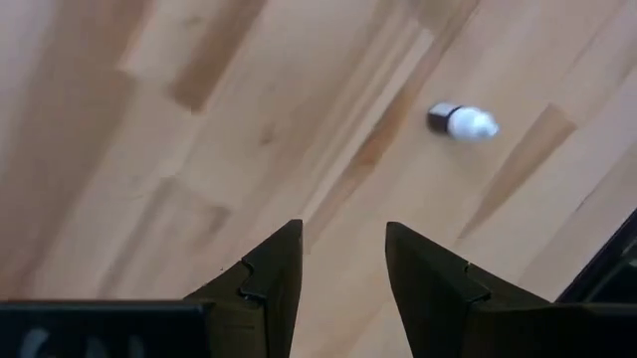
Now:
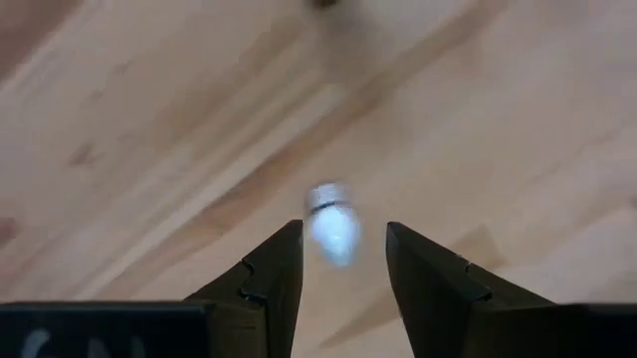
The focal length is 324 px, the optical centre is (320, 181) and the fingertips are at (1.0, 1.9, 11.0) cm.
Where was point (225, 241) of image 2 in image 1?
[376, 173]
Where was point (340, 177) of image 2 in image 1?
[447, 95]
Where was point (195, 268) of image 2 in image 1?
[359, 204]
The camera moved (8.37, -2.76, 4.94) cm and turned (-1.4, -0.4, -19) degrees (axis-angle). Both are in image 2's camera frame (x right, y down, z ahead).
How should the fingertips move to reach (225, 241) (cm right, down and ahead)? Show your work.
In image 1: (376, 173)
Lens distortion: small
With the camera's turn undone = (376, 173) rotated by (1.4, 0.4, 19) degrees = (379, 184)
Disparity in x = 379 − 225 = 154 px
Pixels from centre = 379 − 320 = 59 px
Depth = (focal length × move right − pixels from centre × move ahead) / disparity = (324 × 8.37 − 59 × 4.94) / 154 = (2711.88 − 291.46) / 154 = 2420.42 / 154 = 15.7 cm
Right of the camera = (x − centre x) × depth / focal length = (225 − 320) × 15.7 / 324 = -4.6 cm
Down from the camera = (y − centre y) × depth / focal length = (241 − 181) × 15.7 / 324 = 2.9 cm
From the fingertips = (right, down, depth) − fingertips = (-4.6, 2.9, 15.7) − (1.0, 1.9, 11.0) = (-5.6, 1.0, 4.7) cm
Is that point where the fingertips would close? no
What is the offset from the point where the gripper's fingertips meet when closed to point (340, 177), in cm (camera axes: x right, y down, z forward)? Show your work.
In image 1: (447, 95)
Lens distortion: small
With the camera's turn undone = (447, 95) rotated by (1.4, 0.4, 19) degrees = (473, 133)
Disparity in x = 473 − 340 = 133 px
Pixels from centre = 473 − 320 = 153 px
Depth = (focal length × move right − pixels from centre × move ahead) / disparity = (324 × 8.37 − 153 × 4.94) / 133 = (2711.88 − 755.82) / 133 = 1956.06 / 133 = 14.7 cm
Right of the camera = (x − centre x) × depth / focal length = (340 − 320) × 14.7 / 324 = 0.9 cm
Down from the camera = (y − centre y) × depth / focal length = (177 − 181) × 14.7 / 324 = -0.2 cm
From the fingertips = (right, down, depth) − fingertips = (0.9, -0.2, 14.7) − (1.0, 1.9, 11.0) = (-0.1, -2.1, 3.7) cm
Is that point where the fingertips would close? no
